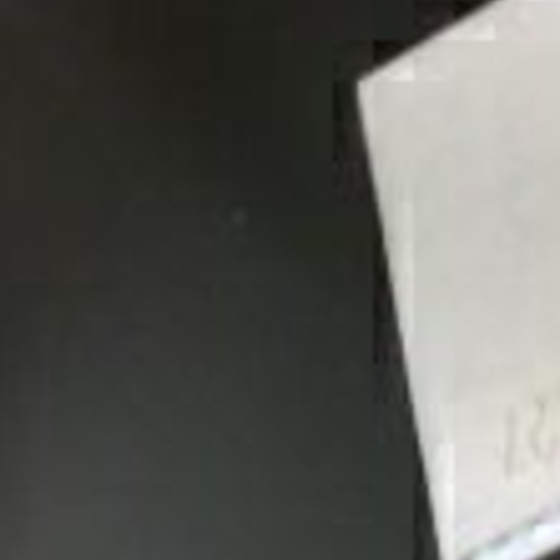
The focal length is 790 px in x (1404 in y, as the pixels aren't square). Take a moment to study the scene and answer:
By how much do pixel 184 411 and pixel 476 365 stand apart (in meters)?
0.057

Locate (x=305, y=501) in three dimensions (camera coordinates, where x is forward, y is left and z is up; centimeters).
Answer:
(13.6, -0.4, -2.1)

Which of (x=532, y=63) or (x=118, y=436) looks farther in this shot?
(x=118, y=436)

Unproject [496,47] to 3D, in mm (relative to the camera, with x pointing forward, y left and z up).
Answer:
(97, -27, 16)

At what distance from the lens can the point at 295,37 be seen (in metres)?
0.131

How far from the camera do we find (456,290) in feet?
0.326

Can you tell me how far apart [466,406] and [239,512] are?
50 mm

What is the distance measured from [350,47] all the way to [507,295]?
0.042 meters

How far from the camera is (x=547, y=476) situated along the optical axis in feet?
0.326

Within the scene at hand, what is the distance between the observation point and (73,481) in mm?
142

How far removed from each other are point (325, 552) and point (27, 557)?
5.2cm

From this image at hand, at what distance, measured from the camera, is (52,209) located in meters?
0.139

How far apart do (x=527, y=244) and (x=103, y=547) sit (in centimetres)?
8.1

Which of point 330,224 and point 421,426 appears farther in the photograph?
point 330,224

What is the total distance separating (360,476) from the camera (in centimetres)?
13.4

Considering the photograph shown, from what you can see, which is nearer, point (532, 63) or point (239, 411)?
point (532, 63)

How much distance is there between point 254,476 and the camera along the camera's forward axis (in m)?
0.137

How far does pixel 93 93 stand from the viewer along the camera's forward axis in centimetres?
13.7

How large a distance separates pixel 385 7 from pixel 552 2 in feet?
0.121

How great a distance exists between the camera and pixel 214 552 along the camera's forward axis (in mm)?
139

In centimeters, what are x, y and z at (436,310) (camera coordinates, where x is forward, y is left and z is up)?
(10.0, -2.0, -0.2)
